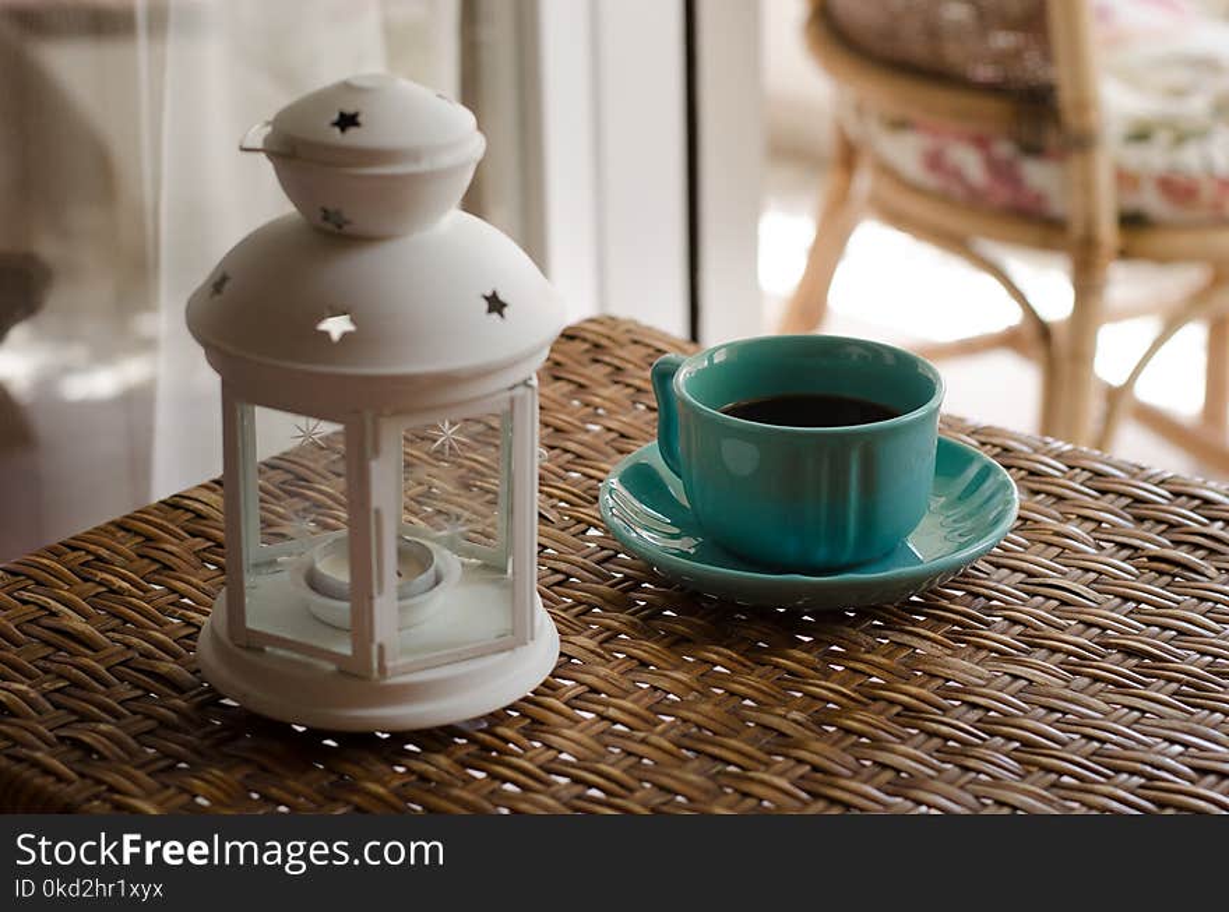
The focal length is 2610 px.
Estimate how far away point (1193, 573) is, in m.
0.920
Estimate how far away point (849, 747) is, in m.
0.824
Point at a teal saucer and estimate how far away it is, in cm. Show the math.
Location: (880, 580)
Edges: (616, 538), (1006, 534)
Size in the image = sqrt((1006 - 616)^2 + (538 - 534)^2) = 390 px
Physical size ≈ 13.6 cm
Depth = focal length * physical size / size in the image = 2610 * 13.6 / 390 = 91.0 cm
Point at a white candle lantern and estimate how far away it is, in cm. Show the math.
Location: (377, 428)
Edges: (372, 76), (377, 729)
Size in the image = sqrt((377 - 372)^2 + (729 - 76)^2) = 653 px
Physical size ≈ 20.1 cm
Depth = focal length * physical size / size in the image = 2610 * 20.1 / 653 = 80.3 cm
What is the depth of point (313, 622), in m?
0.842
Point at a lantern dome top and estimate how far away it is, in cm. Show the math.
Location: (377, 300)
Edges: (190, 300), (562, 303)
Size in the image = sqrt((562 - 190)^2 + (303 - 300)^2) = 372 px
Physical size ≈ 11.2 cm
Depth = focal length * physical size / size in the image = 2610 * 11.2 / 372 = 78.6 cm
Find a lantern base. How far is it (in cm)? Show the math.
Location: (373, 697)
Edges: (205, 678), (538, 683)
Size in the image = sqrt((538 - 205)^2 + (683 - 678)^2) = 333 px
Physical size ≈ 10.5 cm
Depth = focal length * physical size / size in the image = 2610 * 10.5 / 333 = 82.3 cm
